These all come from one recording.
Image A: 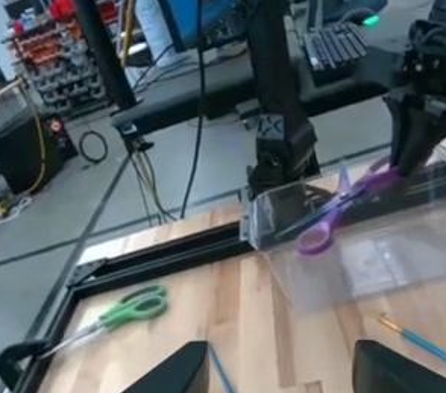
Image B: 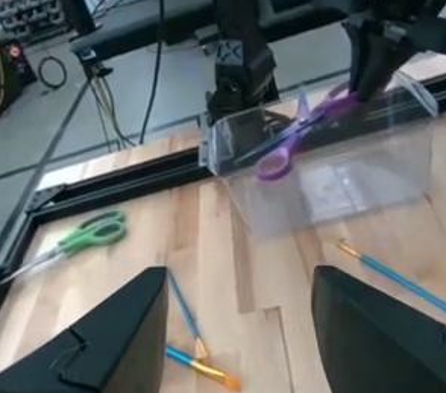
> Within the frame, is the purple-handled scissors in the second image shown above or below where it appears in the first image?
above
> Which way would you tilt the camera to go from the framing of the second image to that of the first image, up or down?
up
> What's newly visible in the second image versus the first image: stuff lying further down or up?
down
